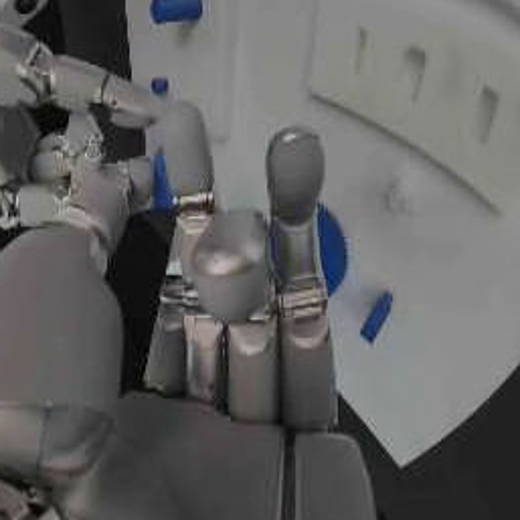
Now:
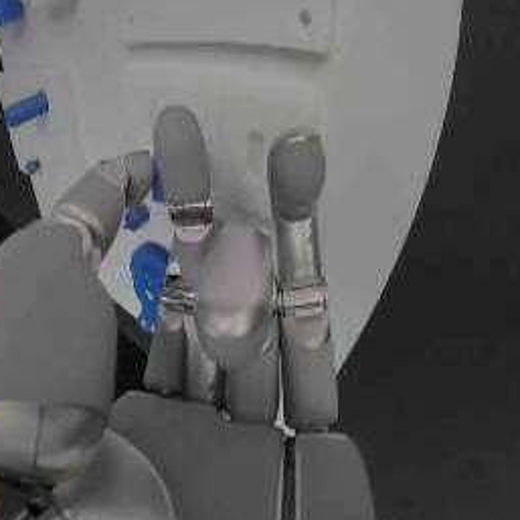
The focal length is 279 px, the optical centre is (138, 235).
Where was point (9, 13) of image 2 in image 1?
out of view
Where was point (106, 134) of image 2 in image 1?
[278, 55]
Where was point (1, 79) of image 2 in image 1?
out of view
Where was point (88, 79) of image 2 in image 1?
out of view
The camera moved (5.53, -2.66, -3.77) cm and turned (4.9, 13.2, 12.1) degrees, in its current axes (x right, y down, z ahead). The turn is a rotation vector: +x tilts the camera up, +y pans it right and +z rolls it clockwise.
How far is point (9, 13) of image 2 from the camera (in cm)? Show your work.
Same point in image 1: out of view, so can't triangulate
Depth: about 19.9 cm
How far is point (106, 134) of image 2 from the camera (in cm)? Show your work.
Same point in image 1: (278, 55)
Lens distortion: too large to triangulate
Depth: about 20.4 cm
